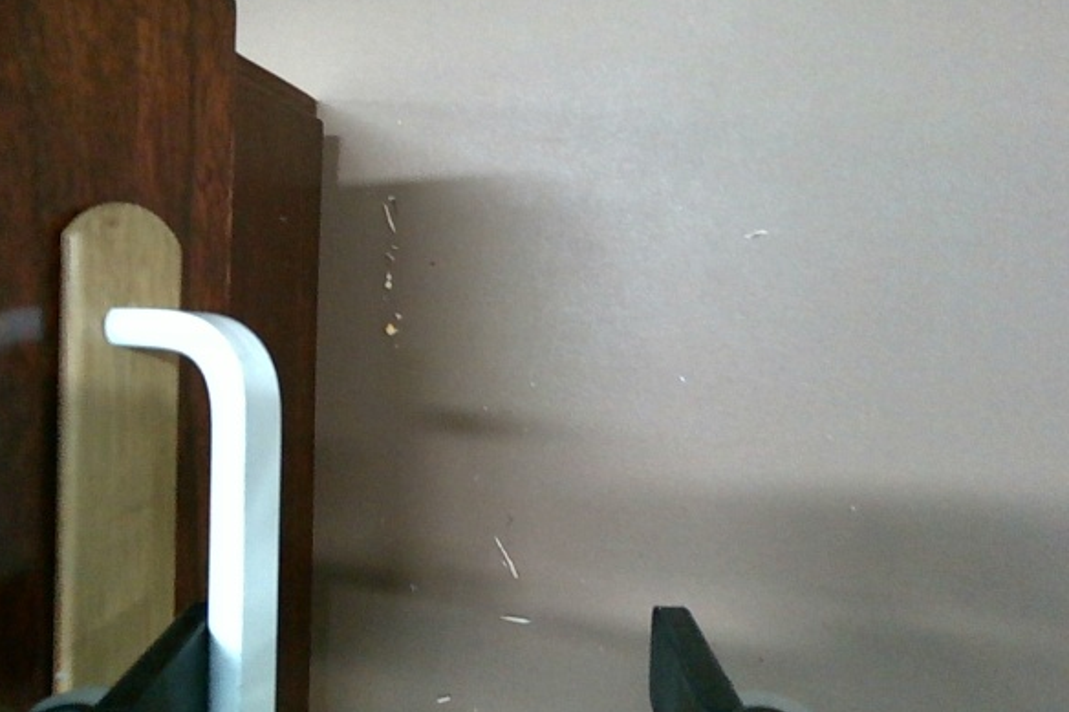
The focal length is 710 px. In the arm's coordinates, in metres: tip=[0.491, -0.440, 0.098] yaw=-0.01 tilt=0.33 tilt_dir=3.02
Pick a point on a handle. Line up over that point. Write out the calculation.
Handle: at (248, 511)
Spot straight below the gripper: (555, 503)
Error right in the image ≈ -0.024 m
Error up in the image ≈ 0.035 m
Image right, in the arm's axes = (cos(yaw), sin(yaw)) = (cos(-0.01), sin(-0.01)) = (1.000, -0.010)
Image up, in the arm's axes = (-sin(yaw), cos(yaw)) = (0.010, 1.000)
Move = error right × image right + error up × image up = -0.024 × (1.000, -0.010) + 0.035 × (0.010, 1.000) = (-0.024, 0.035) m
New position = tip + move = (0.491, -0.440) + (-0.024, 0.035) = (0.467, -0.405) m
Length of the move = √((-0.024)² + 0.035²) = 0.042 m
Lined up before the move (within 0.02 m)? 0.042 ≥ 0.02, so no
